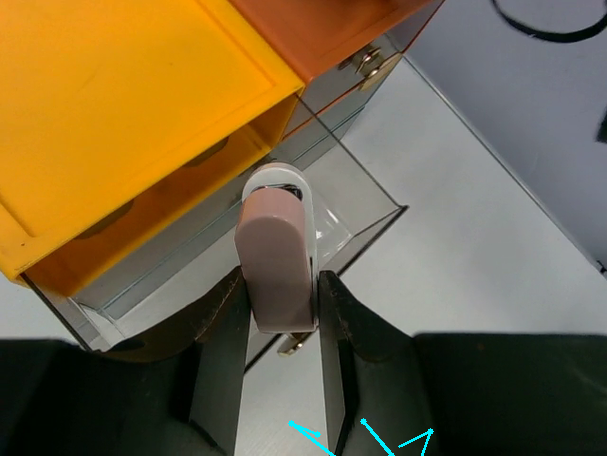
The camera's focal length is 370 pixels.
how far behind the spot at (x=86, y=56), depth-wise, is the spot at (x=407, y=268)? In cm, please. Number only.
29.8
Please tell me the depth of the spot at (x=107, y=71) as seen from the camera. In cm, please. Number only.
16.6
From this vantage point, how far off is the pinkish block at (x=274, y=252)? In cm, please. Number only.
11.8
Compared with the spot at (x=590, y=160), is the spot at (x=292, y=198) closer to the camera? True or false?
True
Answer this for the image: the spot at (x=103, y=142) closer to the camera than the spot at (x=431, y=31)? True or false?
True
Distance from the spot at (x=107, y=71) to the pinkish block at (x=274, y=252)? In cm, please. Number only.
12.2
